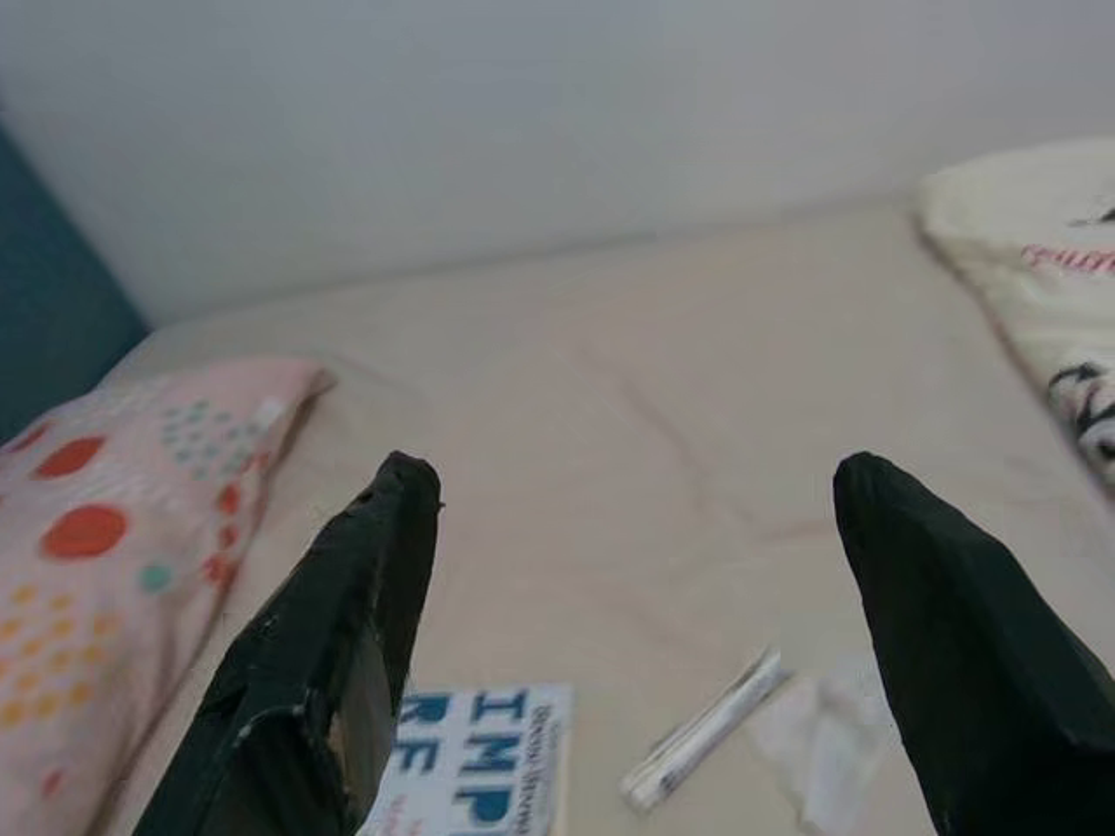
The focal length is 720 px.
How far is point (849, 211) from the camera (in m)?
0.95
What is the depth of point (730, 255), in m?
0.93
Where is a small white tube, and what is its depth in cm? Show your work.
Location: (690, 741)
Endpoints: (629, 803), (779, 655)
Span in pixels = √((779 − 629)² + (803 − 655)²) = 211 px
Physical span ≈ 14.1 cm
Depth = focal length × physical span / span in pixels = 720 × 14.1 / 211 = 48.1 cm
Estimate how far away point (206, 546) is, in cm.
64.4
